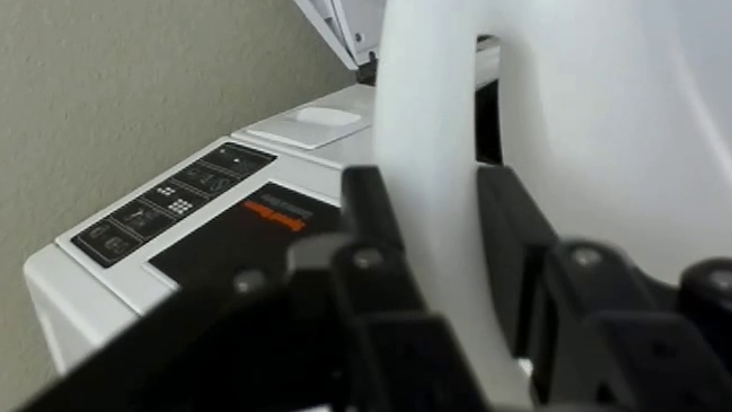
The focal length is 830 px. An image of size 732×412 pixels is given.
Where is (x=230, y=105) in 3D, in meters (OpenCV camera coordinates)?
(-0.165, -0.122, 0.988)

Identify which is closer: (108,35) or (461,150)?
(461,150)

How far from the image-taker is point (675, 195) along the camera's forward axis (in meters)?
0.186

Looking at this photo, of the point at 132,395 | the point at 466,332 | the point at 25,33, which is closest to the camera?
the point at 132,395

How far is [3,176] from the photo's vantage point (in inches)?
32.16

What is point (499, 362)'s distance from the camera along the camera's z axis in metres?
0.162

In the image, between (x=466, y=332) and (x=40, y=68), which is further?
(x=40, y=68)

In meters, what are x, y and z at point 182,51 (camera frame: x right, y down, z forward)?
(-0.211, -0.177, 0.921)

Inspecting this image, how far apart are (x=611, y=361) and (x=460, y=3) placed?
88 mm

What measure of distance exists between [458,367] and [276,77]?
0.954 metres

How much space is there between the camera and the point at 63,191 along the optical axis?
866 millimetres

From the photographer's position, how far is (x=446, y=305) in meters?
0.160

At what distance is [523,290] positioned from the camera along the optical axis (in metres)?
0.143

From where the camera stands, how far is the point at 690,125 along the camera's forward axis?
0.610 feet

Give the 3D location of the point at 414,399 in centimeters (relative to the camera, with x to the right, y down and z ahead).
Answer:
(0.5, 2.1, 9.2)

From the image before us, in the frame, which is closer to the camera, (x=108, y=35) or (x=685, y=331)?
(x=685, y=331)

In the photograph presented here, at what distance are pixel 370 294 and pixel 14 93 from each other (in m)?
0.777

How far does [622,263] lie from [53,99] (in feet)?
2.608

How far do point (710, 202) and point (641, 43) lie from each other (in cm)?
3.7

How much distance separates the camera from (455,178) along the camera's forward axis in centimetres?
16.4

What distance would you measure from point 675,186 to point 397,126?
64 mm

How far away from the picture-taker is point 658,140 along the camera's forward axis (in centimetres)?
18.6

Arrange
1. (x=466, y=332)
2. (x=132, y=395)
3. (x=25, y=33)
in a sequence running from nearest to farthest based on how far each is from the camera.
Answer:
(x=132, y=395) → (x=466, y=332) → (x=25, y=33)
